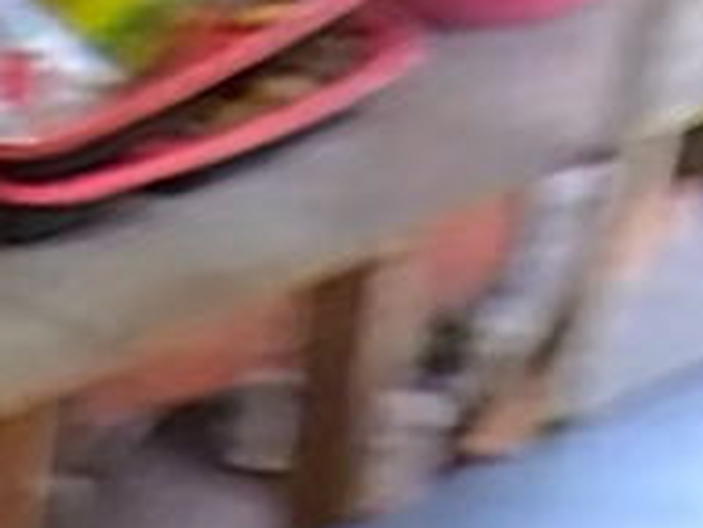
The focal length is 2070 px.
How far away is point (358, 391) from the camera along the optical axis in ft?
3.326

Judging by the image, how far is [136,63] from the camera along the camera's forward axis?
823mm

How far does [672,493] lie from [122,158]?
31.5cm

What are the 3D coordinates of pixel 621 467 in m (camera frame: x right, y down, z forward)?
(0.119, 0.091, 0.948)

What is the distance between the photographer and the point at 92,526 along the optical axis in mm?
1835

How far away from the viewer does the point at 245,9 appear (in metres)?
0.825

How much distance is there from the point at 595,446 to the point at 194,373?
90.2 cm

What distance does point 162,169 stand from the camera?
0.809m

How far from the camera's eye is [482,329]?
6.221ft

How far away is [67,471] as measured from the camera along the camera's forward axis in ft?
6.068

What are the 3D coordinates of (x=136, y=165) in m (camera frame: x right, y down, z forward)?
(-0.083, -0.038, 0.799)

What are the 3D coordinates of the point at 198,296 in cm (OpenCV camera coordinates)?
(-6.1, 1.3, 82.7)

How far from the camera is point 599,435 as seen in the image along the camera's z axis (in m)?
0.963

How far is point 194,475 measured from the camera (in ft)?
6.118
